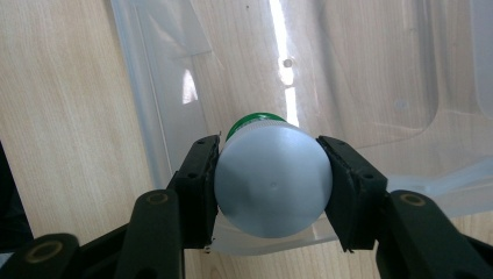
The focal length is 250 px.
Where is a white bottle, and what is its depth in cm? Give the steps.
Location: (271, 177)
Opposite edges: (245, 233), (298, 128)
Size in the image = √((298 - 245)² + (233 - 128)²) = 118 px
True size ≈ 4.0 cm
Depth = focal length · true size / size in the image = 250 · 4.0 / 118 = 8.5 cm
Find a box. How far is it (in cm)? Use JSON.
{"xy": [359, 87], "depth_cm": 18.4}
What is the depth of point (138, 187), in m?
0.19
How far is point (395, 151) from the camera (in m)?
0.19
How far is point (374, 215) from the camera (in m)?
0.07
